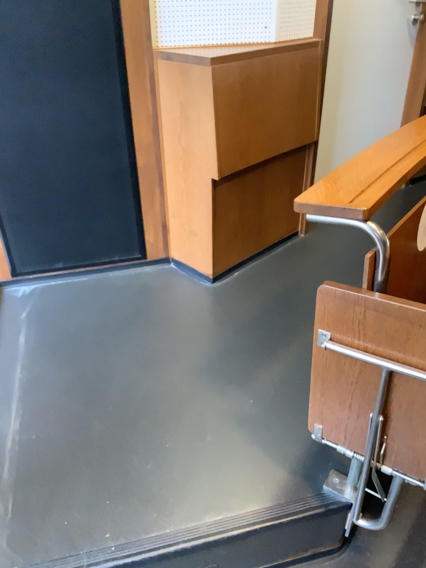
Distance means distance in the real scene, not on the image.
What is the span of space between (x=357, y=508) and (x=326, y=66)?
6.06ft

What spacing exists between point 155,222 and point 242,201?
39cm

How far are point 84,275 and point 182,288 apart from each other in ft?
1.47

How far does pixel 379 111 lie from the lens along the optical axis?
103 inches

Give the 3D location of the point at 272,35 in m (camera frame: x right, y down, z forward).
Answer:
(0.24, -0.95, 1.86)

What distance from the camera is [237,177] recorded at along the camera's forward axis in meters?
1.94

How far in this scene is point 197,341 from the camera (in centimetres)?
173

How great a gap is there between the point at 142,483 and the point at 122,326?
70 centimetres

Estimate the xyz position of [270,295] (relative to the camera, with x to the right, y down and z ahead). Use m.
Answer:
(0.24, 0.07, 1.99)

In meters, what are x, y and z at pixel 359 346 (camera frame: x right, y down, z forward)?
(0.29, 0.13, 0.93)

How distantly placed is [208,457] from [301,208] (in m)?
0.76

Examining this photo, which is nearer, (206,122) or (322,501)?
(322,501)

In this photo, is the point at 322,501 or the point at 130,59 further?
the point at 130,59

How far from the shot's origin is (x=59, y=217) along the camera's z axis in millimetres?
1963

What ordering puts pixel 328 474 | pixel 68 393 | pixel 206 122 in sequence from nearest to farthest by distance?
pixel 328 474
pixel 68 393
pixel 206 122

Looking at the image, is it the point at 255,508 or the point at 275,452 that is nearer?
the point at 255,508

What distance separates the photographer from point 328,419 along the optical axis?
3.48ft

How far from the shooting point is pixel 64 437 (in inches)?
53.7

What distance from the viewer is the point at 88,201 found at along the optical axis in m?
1.96

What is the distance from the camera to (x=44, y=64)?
5.43ft

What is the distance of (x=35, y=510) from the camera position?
3.88 feet

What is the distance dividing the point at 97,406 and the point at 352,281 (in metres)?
1.18

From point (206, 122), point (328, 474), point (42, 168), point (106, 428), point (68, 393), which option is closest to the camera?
point (328, 474)
